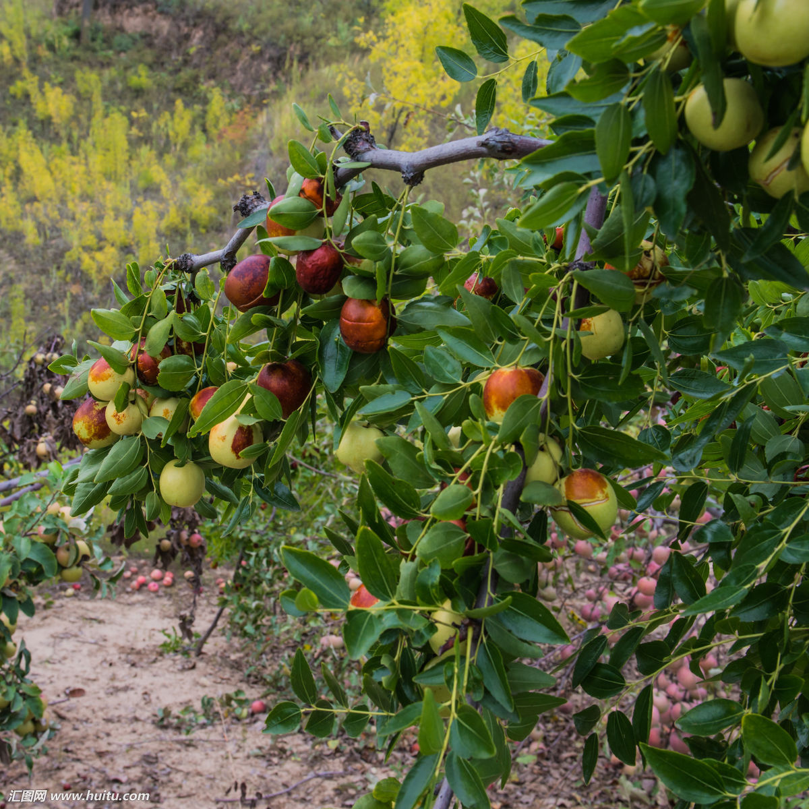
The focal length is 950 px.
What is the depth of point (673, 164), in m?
0.424
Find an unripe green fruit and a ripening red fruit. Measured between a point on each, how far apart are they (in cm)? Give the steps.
Unripe green fruit: pixel (733, 118), depth: about 41.1 cm
Ripening red fruit: pixel (286, 383), depth: about 61.1 cm
Offset in the image plane: about 24.4 cm
Depth offset = 61.1 - 41.1 = 20.0 cm
Straight-line distance = sqrt(offset in the image plane^2 + depth offset^2) = sqrt(24.4^2 + 20.0^2) = 31.5 cm
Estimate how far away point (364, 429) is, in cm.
61.8
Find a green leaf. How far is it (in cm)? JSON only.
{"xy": [616, 447], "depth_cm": 52.0}
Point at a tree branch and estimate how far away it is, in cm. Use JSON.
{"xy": [380, 160], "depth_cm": 60.9}
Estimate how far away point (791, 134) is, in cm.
42.0
